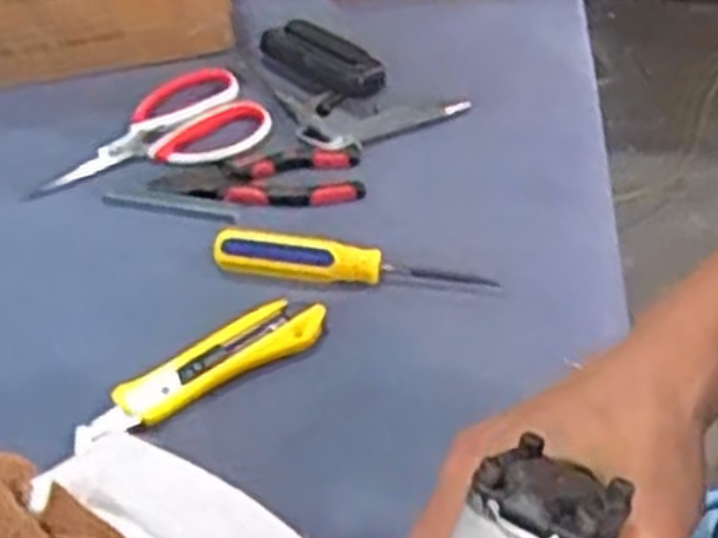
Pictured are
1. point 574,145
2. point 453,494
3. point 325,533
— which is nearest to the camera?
point 453,494

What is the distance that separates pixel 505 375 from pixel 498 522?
0.43 m

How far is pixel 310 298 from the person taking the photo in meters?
0.75

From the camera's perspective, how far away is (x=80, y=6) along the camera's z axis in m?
0.85

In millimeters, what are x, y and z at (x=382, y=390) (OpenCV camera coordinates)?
(16, 80, 718)

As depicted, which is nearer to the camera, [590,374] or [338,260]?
[590,374]

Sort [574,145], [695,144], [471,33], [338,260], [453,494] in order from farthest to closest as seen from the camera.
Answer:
[695,144]
[471,33]
[574,145]
[338,260]
[453,494]

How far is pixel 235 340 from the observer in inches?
28.14

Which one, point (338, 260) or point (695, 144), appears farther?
point (695, 144)

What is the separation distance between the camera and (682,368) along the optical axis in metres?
0.36

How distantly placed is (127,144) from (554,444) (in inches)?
22.79

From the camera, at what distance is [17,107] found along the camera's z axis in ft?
2.96

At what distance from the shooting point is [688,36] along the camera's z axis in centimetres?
198.7

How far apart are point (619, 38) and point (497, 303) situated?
4.407 feet

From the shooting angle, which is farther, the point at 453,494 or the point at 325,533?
the point at 325,533

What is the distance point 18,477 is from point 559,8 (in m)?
0.67

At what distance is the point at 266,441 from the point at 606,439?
37.1cm

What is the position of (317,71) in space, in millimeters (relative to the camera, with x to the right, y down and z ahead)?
(-34, -162, 884)

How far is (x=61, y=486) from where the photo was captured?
434mm

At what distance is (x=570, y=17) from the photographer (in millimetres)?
943

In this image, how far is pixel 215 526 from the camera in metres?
0.43

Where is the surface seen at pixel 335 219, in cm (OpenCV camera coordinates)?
(-1.7, -3.6, 79.0)

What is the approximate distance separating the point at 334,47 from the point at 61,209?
25.6cm
